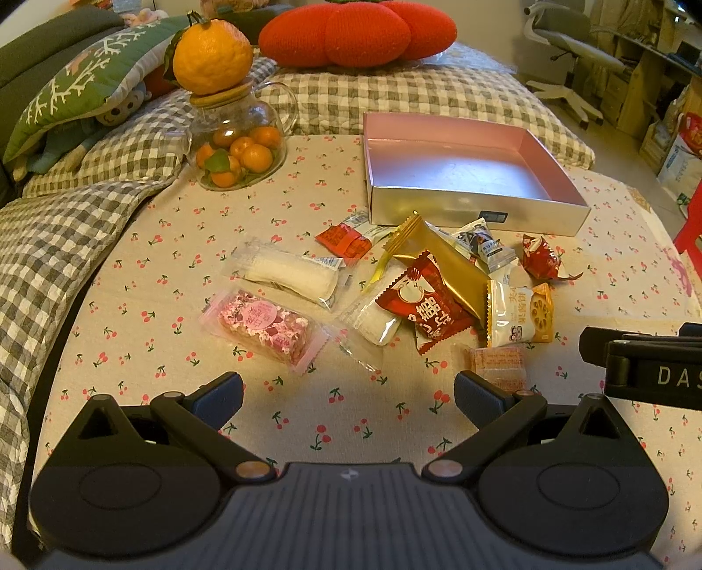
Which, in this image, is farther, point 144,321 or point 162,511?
point 144,321

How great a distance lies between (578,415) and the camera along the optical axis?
0.229 ft

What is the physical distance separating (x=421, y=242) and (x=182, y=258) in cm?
24.8

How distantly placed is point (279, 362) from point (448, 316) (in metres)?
0.131

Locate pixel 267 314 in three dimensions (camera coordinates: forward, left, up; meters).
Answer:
(0.242, 0.061, -0.012)

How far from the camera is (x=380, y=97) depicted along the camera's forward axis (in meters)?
0.426

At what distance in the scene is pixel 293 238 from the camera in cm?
32.8

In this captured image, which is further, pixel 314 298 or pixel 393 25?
pixel 393 25

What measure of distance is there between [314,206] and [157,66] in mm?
478

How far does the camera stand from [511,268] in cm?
27.2

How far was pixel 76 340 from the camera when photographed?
249mm

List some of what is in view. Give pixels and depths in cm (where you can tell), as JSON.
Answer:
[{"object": "small orange wafer pack", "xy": [499, 363], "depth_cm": 21.1}, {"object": "red packet", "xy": [428, 303], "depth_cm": 21.4}, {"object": "gold pouch", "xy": [443, 258]}, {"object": "red candy", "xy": [542, 256], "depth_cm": 26.4}, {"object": "red knitted pillow", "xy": [355, 30], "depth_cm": 36.5}, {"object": "empty silver box", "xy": [478, 209], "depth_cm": 29.7}]

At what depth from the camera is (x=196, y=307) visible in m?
0.281

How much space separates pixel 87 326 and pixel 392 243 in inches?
12.27

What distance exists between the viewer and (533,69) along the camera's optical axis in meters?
1.572

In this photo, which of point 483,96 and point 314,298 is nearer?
point 314,298

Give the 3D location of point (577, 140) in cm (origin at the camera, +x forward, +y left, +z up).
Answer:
(41.2, -39.8, 27.3)

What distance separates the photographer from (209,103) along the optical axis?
0.306 m
